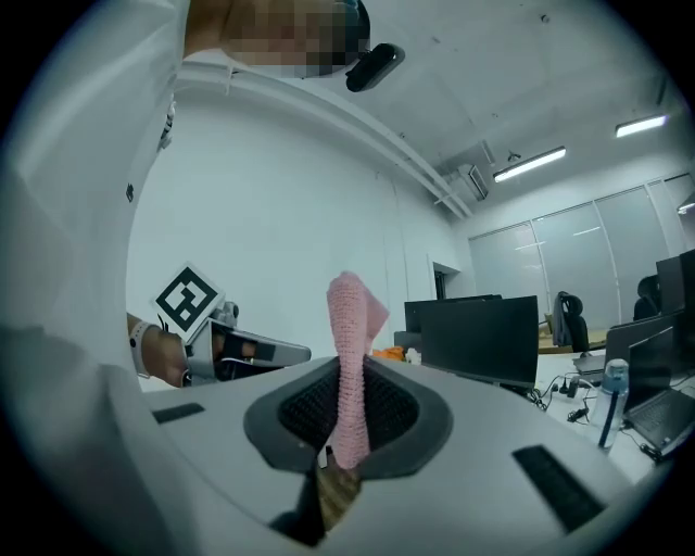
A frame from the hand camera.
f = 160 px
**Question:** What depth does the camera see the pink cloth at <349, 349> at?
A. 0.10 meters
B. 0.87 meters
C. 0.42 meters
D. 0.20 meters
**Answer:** A. 0.10 meters

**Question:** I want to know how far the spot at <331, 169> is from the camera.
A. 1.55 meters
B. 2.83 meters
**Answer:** A. 1.55 meters

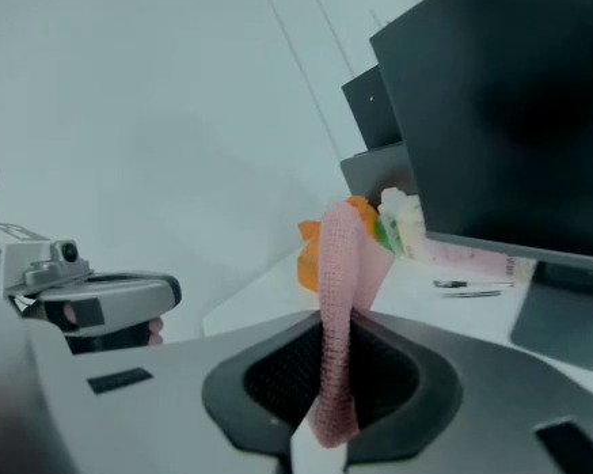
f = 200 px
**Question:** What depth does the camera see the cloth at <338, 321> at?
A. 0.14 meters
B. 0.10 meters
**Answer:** B. 0.10 meters

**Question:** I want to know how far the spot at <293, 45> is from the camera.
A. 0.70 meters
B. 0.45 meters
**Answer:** A. 0.70 meters

